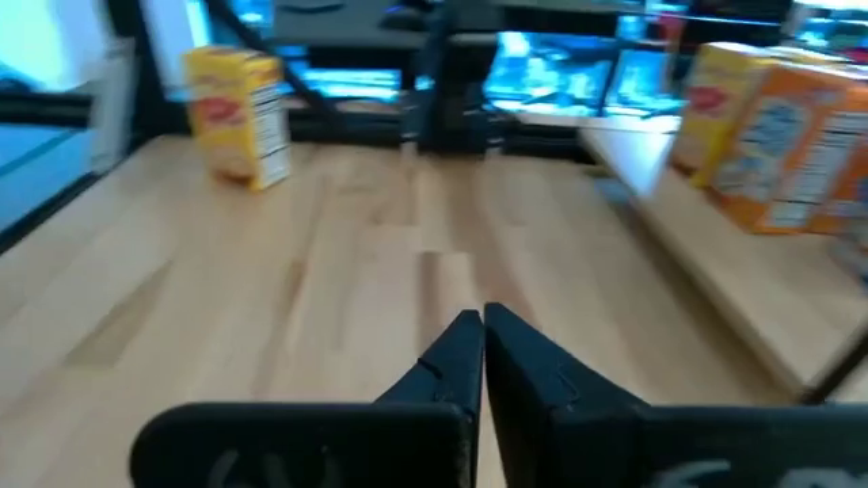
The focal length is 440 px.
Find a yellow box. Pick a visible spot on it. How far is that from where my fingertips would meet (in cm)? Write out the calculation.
Where the fingertips would meet: at (483, 319), depth ≈ 10.9 cm
Yellow box: at (239, 113), depth ≈ 40.0 cm
Forward = object depth − fingertip depth = 40.0 − 10.9 = 29.1 cm
Right of the fingertips ≈ -19.5 cm
Down from the fingertips ≈ -13.9 cm
Distance = √(forward² + right² + down²) = √(29.1² + (-19.5)² + (-13.9)²) = 37.7 cm
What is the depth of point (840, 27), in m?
2.293
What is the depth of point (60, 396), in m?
0.240
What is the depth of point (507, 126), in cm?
58.8
